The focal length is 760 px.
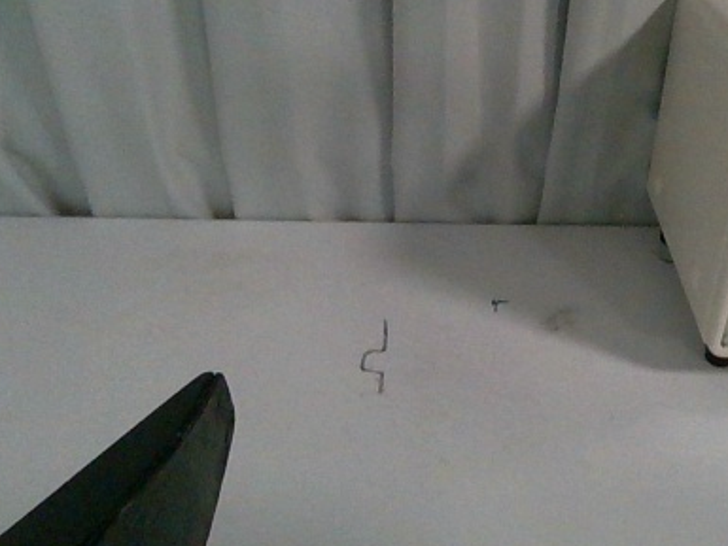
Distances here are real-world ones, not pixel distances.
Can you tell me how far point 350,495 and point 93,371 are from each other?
19.6cm

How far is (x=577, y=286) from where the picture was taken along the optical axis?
0.547 metres

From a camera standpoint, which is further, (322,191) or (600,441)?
(322,191)

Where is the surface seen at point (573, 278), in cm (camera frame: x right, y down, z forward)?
(15.7, 0.4, 55.4)

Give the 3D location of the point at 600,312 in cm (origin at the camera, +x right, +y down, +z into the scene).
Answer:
(16.6, 2.8, 51.9)

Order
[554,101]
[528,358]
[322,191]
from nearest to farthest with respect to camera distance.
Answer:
1. [528,358]
2. [554,101]
3. [322,191]

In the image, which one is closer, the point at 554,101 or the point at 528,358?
the point at 528,358

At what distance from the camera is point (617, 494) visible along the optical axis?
0.397 m

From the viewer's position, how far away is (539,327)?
0.512 metres

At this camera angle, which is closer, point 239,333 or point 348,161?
point 239,333

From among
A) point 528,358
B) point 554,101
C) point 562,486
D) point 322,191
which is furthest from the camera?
point 322,191

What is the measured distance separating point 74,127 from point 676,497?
0.485 metres

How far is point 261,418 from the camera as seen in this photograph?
46.2cm

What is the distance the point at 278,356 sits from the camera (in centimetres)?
50.4

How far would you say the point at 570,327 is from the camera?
50.8cm

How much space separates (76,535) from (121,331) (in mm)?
476

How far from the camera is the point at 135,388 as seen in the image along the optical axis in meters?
0.488

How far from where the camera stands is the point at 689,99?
464mm

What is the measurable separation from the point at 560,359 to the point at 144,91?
352 mm

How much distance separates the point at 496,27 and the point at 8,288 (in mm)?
396

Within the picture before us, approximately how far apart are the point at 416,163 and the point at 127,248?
23.6 centimetres

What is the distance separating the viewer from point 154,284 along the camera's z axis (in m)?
0.573

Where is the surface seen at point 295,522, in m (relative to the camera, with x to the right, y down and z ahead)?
(-0.033, 0.126, 0.399)
